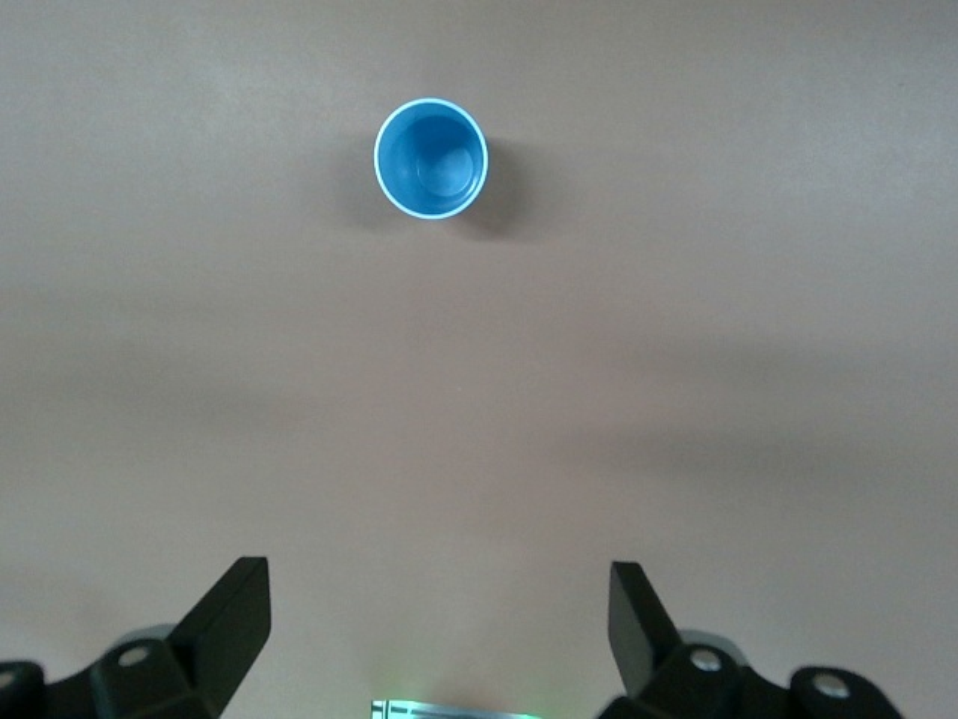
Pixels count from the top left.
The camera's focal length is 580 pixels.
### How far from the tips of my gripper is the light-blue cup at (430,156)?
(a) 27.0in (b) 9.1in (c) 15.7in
c

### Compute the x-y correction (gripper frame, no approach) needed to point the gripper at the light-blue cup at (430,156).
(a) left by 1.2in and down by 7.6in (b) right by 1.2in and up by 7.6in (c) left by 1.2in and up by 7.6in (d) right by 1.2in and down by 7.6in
c

